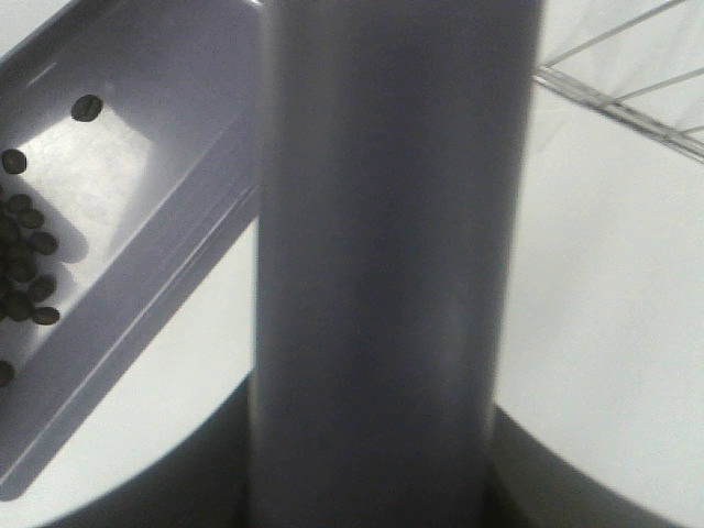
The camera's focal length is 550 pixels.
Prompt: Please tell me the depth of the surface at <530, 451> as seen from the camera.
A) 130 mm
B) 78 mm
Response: B

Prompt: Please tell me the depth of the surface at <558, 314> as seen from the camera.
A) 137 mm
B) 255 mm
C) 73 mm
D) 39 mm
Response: B

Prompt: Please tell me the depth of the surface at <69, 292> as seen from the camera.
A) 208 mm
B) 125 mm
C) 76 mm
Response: A

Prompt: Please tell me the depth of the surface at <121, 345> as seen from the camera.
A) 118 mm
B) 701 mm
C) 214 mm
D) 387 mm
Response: C

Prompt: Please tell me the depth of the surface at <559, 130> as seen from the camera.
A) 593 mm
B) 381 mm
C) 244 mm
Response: C

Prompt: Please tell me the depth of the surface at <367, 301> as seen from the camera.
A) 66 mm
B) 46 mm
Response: A

